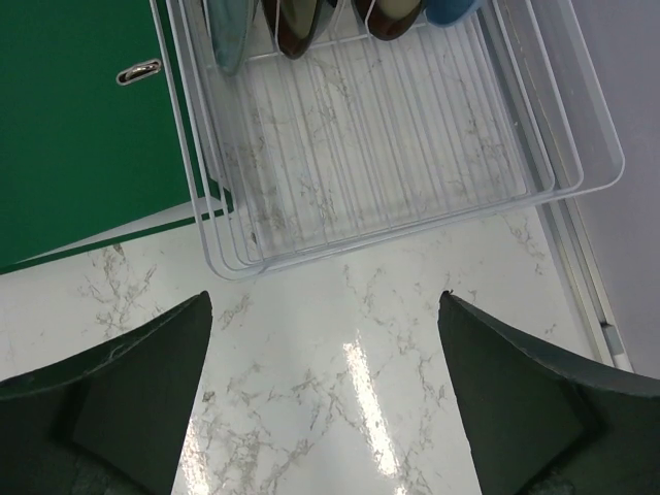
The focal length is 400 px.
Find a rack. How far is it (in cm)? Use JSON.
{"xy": [367, 141], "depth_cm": 40.2}
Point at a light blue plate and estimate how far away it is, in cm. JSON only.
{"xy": [230, 15], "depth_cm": 31.7}
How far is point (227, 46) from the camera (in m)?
0.332
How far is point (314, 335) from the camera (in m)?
0.378
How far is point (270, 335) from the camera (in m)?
0.376
